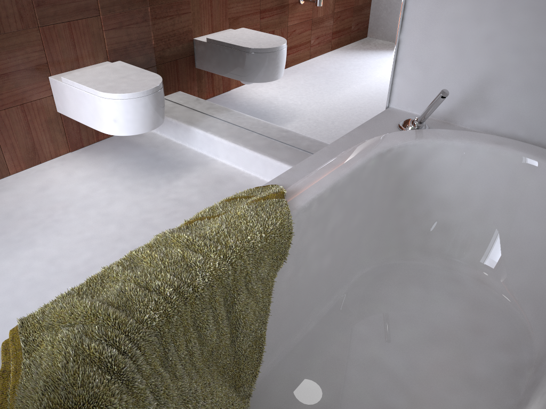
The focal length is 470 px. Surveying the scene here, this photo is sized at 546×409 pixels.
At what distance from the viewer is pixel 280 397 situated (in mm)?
1229

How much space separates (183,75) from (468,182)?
164cm

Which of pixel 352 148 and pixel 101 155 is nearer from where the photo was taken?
pixel 352 148

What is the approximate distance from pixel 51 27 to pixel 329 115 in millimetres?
1337

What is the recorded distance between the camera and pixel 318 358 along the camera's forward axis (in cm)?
133

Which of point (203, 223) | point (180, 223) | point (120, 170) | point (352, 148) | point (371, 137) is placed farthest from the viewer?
point (120, 170)

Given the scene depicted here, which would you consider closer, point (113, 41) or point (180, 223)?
point (180, 223)

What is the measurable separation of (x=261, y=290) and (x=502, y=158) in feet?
3.12

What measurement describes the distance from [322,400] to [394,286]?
1.66ft

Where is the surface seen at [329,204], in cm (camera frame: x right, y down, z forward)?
(16, 0, 134)

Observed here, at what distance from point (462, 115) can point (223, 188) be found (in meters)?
1.07

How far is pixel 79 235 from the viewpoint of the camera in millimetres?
1902

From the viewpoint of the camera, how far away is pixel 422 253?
1687 millimetres

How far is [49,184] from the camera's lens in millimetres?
2217

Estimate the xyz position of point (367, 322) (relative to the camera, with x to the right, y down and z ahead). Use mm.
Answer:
(288, 361, 1447)

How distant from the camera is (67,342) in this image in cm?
82

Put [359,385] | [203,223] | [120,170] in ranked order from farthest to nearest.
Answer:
[120,170] → [359,385] → [203,223]

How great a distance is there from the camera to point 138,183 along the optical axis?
2.23m

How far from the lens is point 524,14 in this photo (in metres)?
1.46

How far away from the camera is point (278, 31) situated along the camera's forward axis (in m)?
2.06

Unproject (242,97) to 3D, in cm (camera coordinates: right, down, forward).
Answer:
(-15, -54, 237)

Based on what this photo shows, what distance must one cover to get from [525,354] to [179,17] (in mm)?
2113

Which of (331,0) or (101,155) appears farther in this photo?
(101,155)
